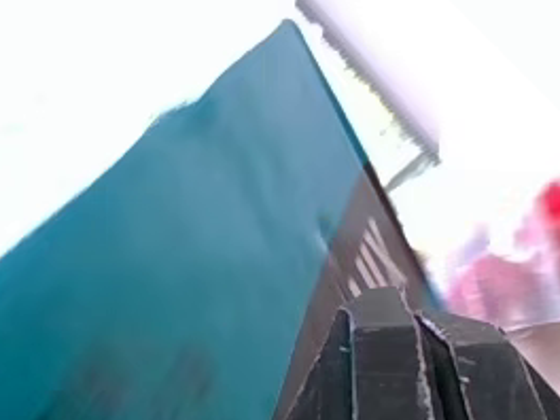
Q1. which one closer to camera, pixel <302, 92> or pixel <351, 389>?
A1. pixel <351, 389>

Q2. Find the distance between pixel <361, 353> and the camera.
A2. 7.8 cm

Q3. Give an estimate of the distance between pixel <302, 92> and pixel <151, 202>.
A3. 9.6 cm

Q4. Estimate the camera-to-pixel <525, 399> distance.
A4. 6.9 cm

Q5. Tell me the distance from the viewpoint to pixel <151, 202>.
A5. 12.6 cm

